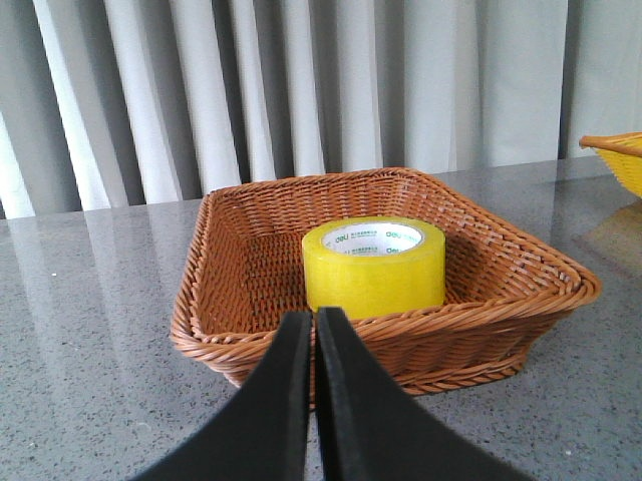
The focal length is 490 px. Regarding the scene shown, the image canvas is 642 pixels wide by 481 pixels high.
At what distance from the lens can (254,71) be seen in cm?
70.5

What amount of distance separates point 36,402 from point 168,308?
124 mm

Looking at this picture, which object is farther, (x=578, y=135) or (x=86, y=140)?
(x=578, y=135)

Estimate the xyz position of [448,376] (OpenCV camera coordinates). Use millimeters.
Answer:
(75, 93, 289)

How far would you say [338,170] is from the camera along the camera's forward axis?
0.795 m

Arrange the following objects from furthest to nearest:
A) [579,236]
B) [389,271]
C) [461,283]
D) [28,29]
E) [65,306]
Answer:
[28,29], [579,236], [65,306], [461,283], [389,271]

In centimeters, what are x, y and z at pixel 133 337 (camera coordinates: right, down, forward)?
(-14.4, 9.1, 38.0)

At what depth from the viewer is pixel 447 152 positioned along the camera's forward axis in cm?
78.9

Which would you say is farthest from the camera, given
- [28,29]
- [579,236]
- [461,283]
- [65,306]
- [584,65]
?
[584,65]

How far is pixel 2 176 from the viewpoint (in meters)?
0.707

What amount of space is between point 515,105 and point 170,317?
629mm

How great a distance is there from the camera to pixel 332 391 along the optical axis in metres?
0.081

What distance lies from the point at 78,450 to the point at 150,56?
55.4 cm

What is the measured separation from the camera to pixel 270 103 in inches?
28.93

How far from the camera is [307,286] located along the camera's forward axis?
14.83 inches

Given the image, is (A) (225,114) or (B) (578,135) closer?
(A) (225,114)

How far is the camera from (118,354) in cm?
36.0

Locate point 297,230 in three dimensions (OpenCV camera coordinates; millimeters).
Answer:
(-27, 14, 544)

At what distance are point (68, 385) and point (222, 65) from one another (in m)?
0.511

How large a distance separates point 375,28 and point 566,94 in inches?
12.81

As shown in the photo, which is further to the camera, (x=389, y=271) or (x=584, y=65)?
(x=584, y=65)

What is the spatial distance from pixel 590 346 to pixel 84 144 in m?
0.665

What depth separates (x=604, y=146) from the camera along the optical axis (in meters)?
0.579
